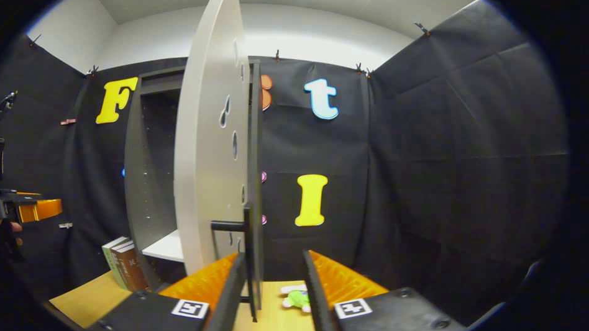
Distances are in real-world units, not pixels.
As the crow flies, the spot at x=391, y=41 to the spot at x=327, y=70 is 84 centimetres.
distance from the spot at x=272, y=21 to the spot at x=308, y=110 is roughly 80 centimetres
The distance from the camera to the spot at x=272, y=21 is 101 centimetres.
